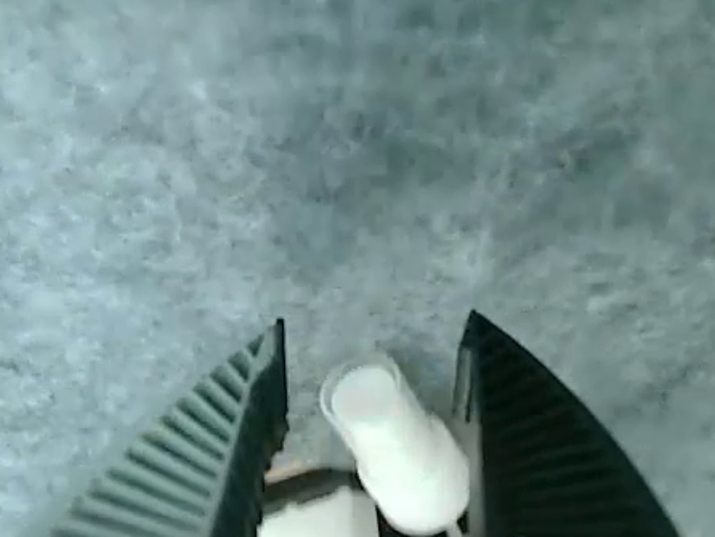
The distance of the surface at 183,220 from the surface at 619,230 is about 7.5 cm.
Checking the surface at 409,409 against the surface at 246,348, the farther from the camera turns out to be the surface at 409,409.
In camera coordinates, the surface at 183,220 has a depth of 12.1 cm.
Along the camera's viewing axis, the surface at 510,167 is 11.6 cm out.
